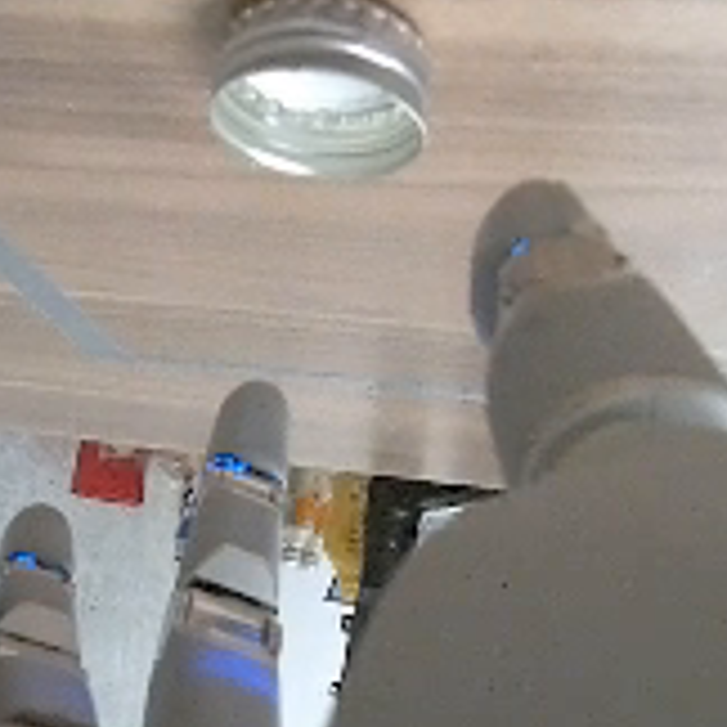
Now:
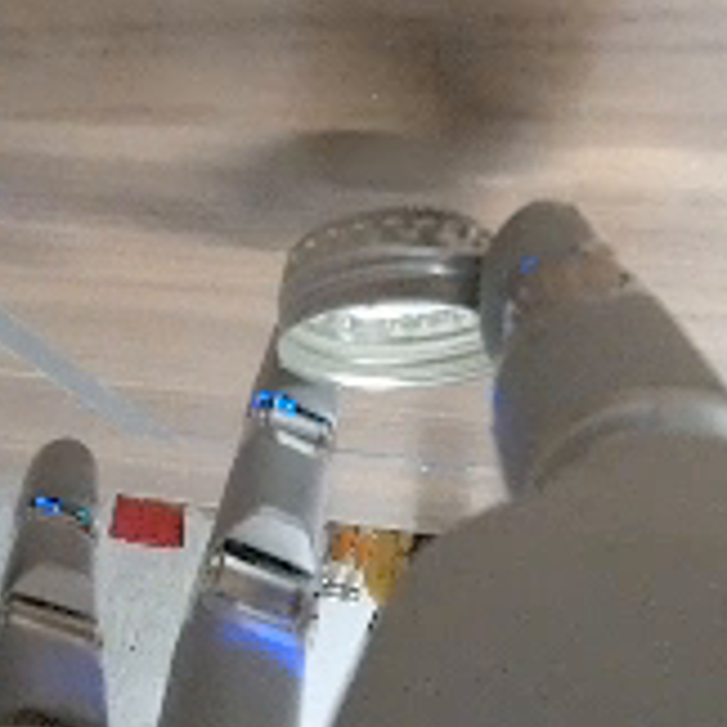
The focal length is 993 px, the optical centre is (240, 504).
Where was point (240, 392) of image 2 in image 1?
[198, 306]
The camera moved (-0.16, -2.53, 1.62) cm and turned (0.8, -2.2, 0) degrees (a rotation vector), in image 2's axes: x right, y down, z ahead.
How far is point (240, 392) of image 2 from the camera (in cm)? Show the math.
Match in image 1: (198, 306)
Lens distortion: small, but non-square pixels can throw off triangulation
Depth ≈ 32.2 cm
